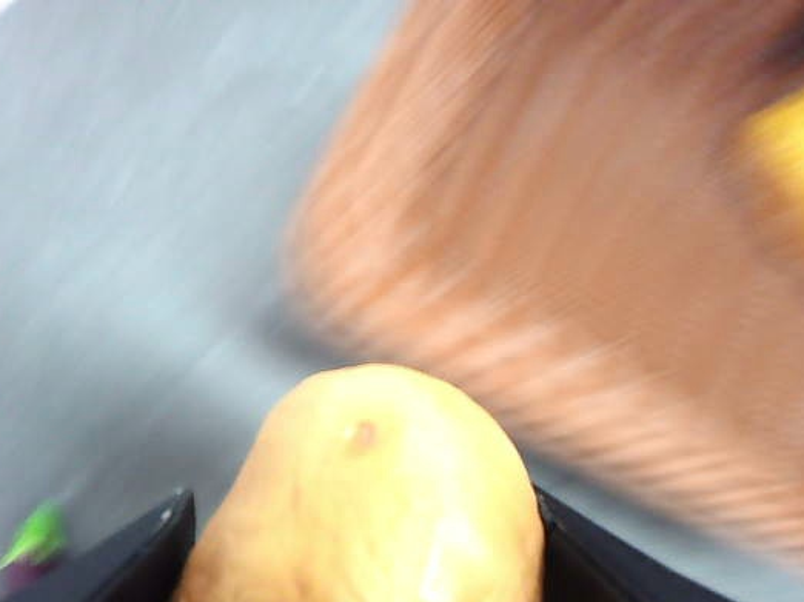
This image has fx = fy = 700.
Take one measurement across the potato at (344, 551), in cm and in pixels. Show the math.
Physical span: about 5.3 cm
Endpoints: (191, 551), (542, 551)
Span in pixels = 542 - 191 = 351 px
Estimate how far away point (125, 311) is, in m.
0.462
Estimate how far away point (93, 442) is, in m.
0.419
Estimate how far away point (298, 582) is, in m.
0.088
